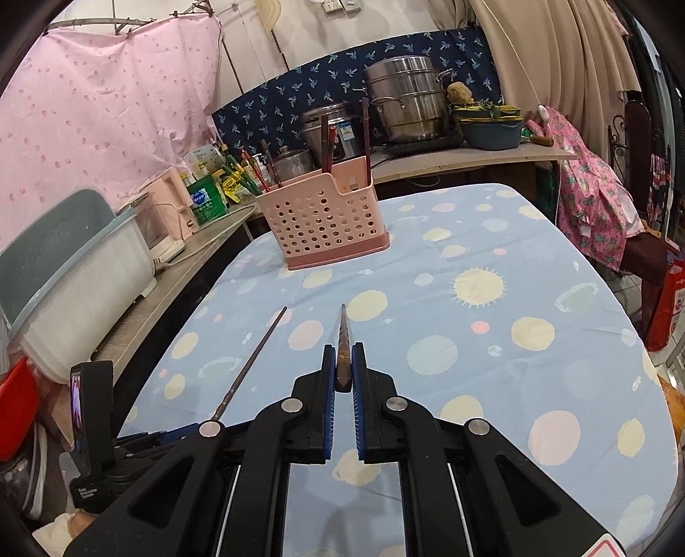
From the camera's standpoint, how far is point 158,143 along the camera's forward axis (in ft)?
2.54

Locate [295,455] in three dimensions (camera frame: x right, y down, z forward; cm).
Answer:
(-1.3, 4.5, 6.0)

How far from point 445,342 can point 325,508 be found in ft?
0.60

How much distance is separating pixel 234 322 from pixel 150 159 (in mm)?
857

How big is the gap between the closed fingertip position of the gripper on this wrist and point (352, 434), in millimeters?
110

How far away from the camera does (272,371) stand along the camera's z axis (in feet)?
0.94

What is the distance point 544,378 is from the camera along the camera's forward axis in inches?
6.61

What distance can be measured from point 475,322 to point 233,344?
0.31 m

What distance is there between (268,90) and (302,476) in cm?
142.2

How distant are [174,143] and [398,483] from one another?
136.5 cm

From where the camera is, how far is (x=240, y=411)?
25.1 cm

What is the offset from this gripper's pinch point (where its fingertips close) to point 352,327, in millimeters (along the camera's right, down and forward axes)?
(8, 9, 173)

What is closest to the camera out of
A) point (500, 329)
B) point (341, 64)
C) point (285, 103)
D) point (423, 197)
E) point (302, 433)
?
point (302, 433)

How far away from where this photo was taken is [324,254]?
0.44 metres

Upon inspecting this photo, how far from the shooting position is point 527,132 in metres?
0.77

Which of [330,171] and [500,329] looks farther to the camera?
[330,171]

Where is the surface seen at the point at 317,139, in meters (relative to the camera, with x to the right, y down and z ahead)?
(-0.105, -0.575, 0.909)

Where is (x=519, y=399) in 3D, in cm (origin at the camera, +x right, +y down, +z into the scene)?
(14.1, 9.0, 16.5)

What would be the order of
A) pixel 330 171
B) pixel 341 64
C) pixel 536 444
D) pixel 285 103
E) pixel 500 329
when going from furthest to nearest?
pixel 285 103 > pixel 341 64 > pixel 330 171 > pixel 500 329 > pixel 536 444

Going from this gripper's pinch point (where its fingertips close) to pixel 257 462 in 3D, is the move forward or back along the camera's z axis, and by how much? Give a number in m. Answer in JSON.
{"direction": "back", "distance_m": 0.080}

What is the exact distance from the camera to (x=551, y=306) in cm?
21.7

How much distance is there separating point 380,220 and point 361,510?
37.8cm

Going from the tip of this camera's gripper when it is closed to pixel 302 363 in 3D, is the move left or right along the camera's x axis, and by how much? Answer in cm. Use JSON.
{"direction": "left", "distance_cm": 4.7}

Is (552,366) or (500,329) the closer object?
(552,366)

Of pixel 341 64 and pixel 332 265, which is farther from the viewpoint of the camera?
pixel 341 64

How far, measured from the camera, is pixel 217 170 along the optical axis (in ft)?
3.76

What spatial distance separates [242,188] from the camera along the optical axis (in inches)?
35.53
